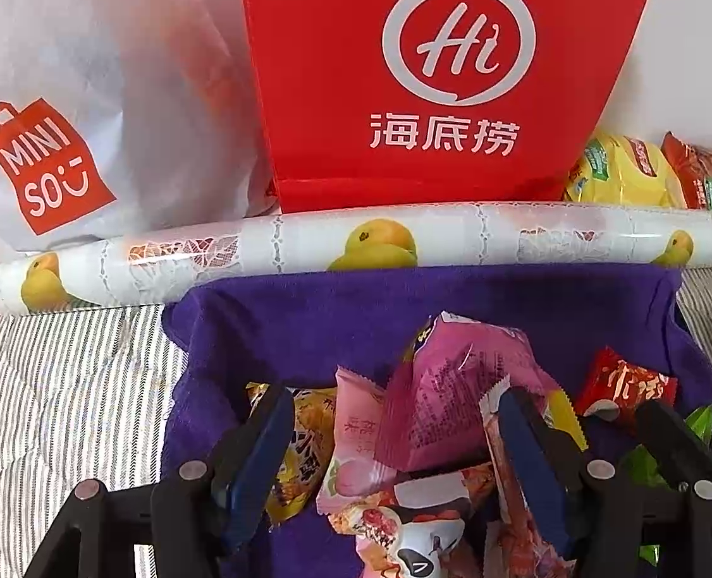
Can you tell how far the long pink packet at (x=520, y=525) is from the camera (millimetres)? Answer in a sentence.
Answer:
Looking through the camera, the long pink packet at (x=520, y=525) is about 133 millimetres away.
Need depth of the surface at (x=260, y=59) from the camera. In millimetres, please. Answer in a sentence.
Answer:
By my estimate, the surface at (x=260, y=59) is 179 millimetres from the camera.
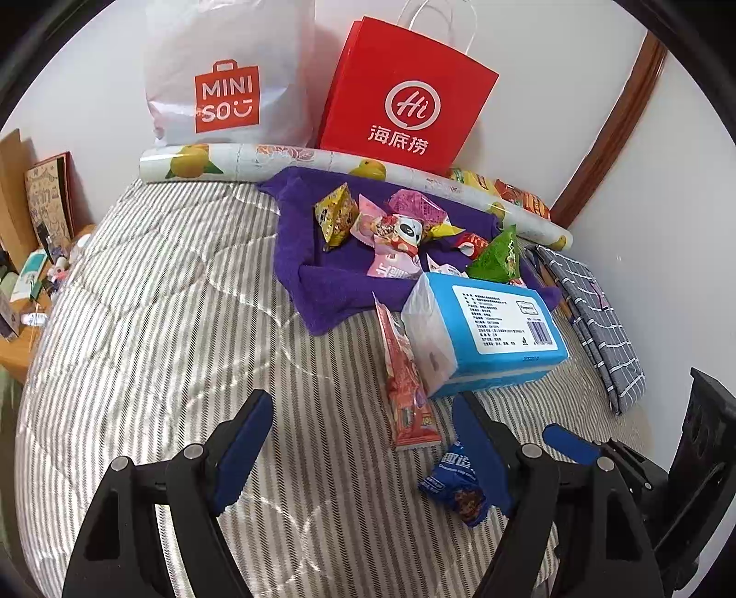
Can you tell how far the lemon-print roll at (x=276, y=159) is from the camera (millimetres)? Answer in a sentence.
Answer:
Looking through the camera, the lemon-print roll at (x=276, y=159) is about 311 millimetres away.
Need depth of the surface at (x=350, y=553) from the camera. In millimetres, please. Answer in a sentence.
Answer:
By my estimate, the surface at (x=350, y=553) is 132 millimetres from the camera.
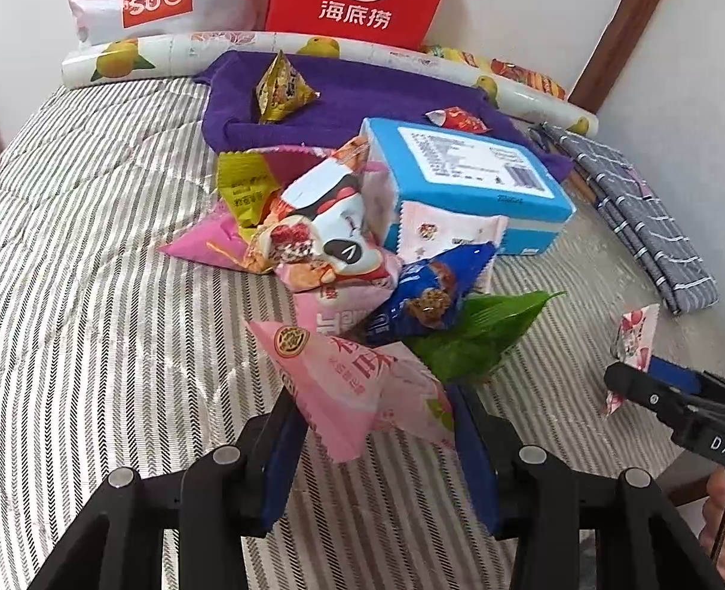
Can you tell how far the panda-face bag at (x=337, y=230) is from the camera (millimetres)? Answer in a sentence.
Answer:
Looking through the camera, the panda-face bag at (x=337, y=230) is about 142 millimetres away.
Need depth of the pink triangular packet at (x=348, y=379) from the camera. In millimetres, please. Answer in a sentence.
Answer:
By my estimate, the pink triangular packet at (x=348, y=379) is 100 millimetres from the camera.
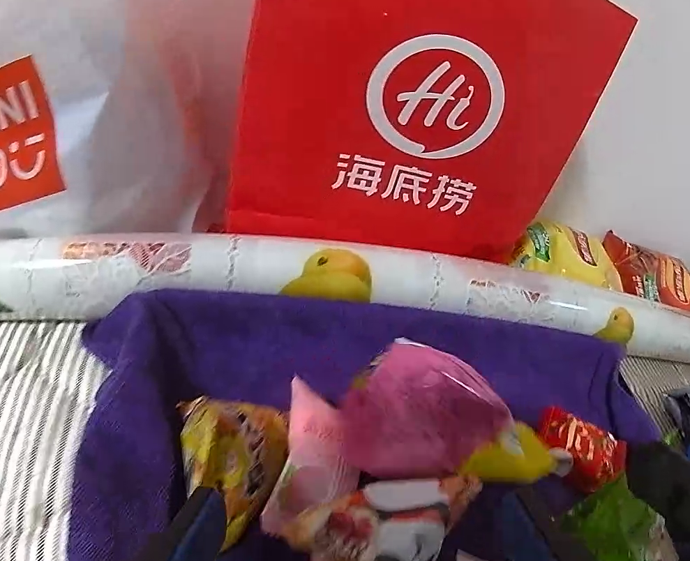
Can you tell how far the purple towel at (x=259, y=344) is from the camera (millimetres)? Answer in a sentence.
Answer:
Looking through the camera, the purple towel at (x=259, y=344) is about 238 millimetres away.
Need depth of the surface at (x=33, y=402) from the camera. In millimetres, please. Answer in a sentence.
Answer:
By my estimate, the surface at (x=33, y=402) is 187 millimetres from the camera.
